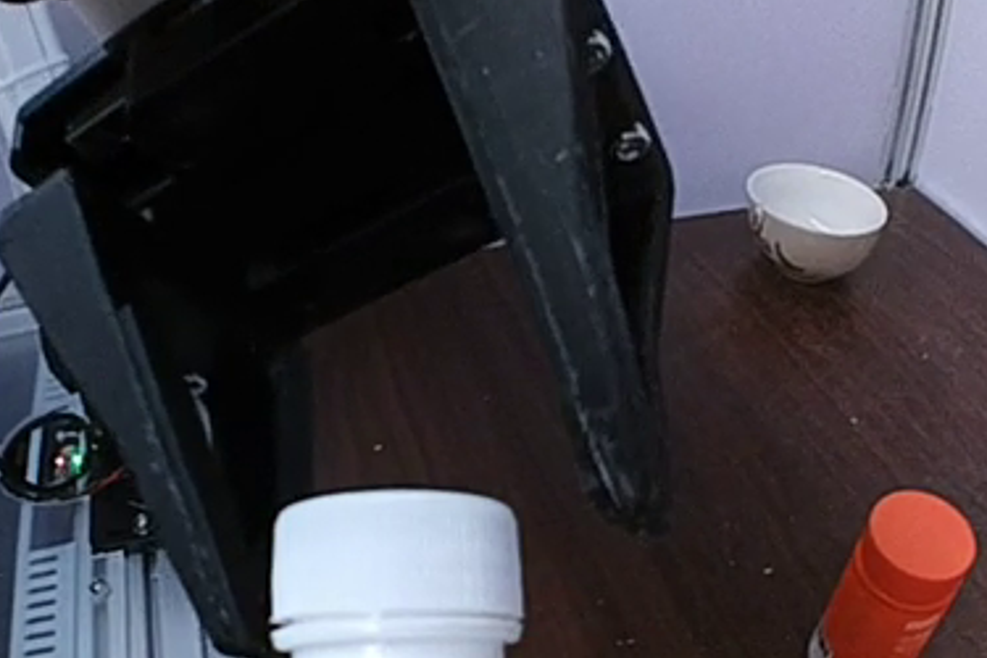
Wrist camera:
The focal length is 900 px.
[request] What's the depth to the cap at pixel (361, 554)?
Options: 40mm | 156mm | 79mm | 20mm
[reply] 79mm
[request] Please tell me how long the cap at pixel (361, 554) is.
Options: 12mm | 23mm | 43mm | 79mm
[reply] 23mm
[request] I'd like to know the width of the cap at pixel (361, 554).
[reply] 11mm
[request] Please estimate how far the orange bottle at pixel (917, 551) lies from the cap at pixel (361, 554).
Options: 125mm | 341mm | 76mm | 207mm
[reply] 341mm
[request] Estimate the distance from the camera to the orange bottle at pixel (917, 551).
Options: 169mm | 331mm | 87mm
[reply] 331mm
